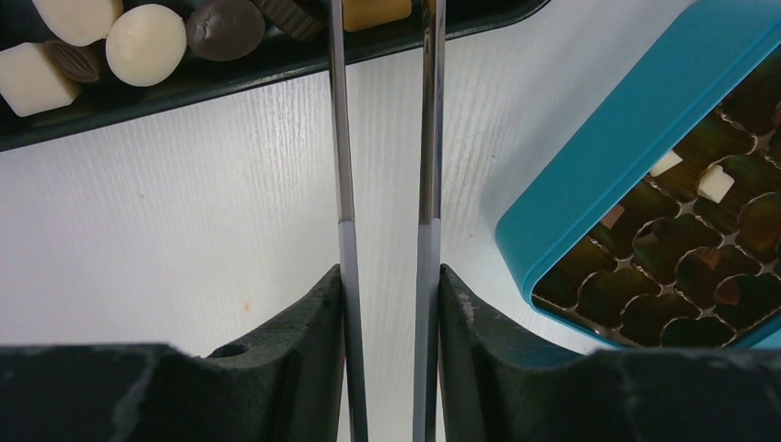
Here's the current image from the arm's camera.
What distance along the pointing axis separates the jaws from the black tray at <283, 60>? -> 3.5 in
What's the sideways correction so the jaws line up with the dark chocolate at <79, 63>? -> 5.5 in left
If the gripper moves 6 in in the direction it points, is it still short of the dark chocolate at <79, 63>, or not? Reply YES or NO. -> NO
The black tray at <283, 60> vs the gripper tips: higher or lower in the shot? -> higher
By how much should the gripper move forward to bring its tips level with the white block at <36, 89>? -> 3.2 in
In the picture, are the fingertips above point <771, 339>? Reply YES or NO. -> YES
